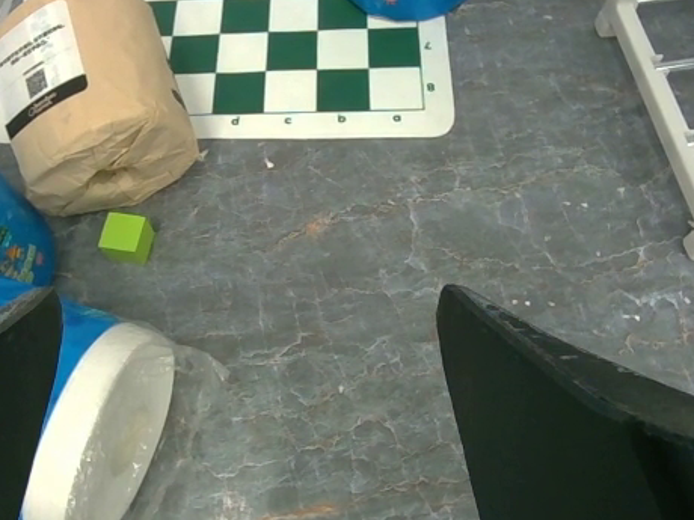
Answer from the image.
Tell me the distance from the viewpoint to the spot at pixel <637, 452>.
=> Estimated at 7.9 cm.
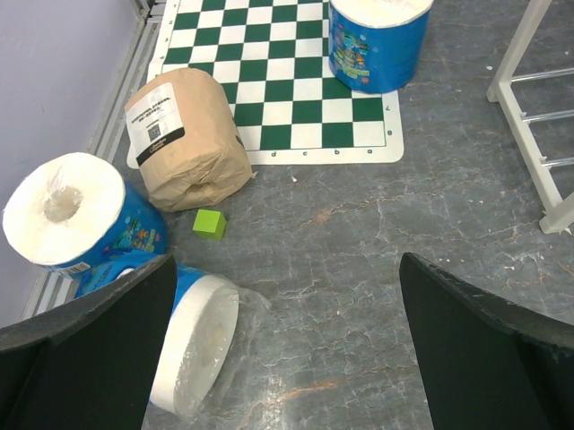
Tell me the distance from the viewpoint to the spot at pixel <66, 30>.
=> Estimated at 50.1 cm.
